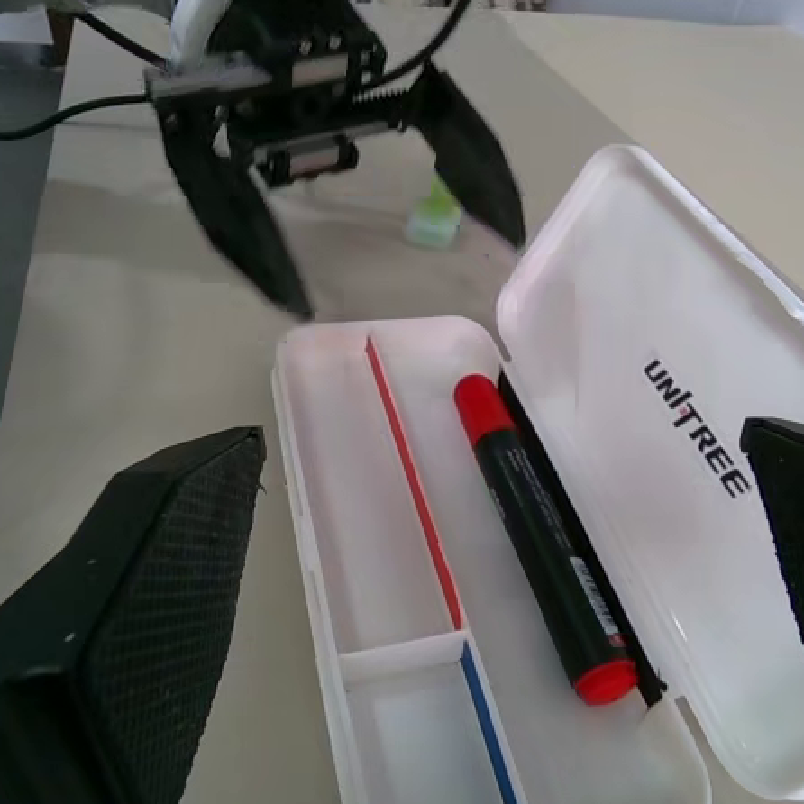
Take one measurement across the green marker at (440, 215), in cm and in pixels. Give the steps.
Physical size ~ 2.4 cm
Edges: (417, 203), (458, 224)
Size in pixels = sqrt((458 - 417)**2 + (224 - 203)**2) = 46 px
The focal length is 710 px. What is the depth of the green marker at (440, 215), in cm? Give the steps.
Distance from the camera = focal length * physical size / size in pixels = 710 * 2.4 / 46 = 37.0 cm
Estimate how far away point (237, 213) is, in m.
0.206
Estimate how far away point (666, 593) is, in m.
0.204
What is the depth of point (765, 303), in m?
0.188
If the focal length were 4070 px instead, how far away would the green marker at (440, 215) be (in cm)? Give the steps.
Distance from the camera = focal length * physical size / size in pixels = 4070 * 2.4 / 46 = 212.3 cm
